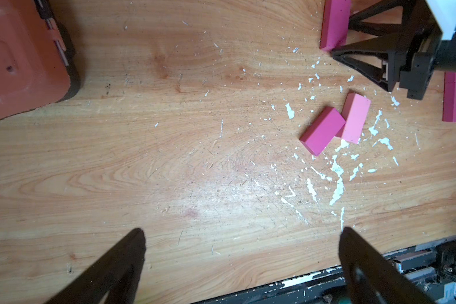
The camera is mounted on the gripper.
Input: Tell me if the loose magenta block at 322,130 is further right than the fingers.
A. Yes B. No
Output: A
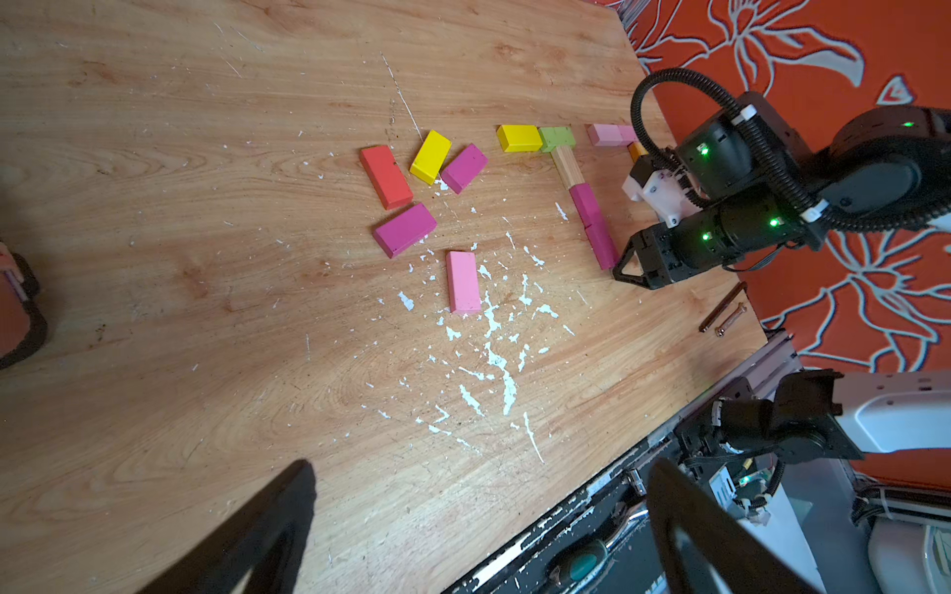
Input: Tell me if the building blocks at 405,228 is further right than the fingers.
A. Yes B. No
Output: B
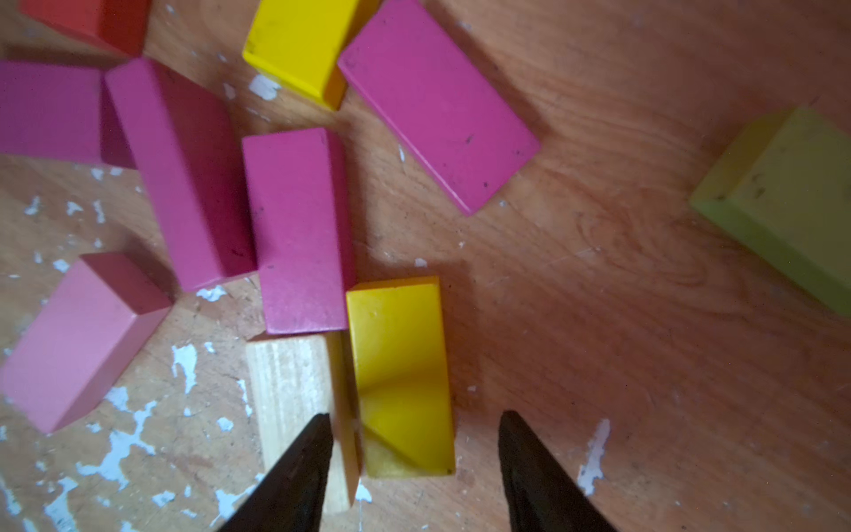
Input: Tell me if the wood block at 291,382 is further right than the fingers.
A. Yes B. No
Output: B
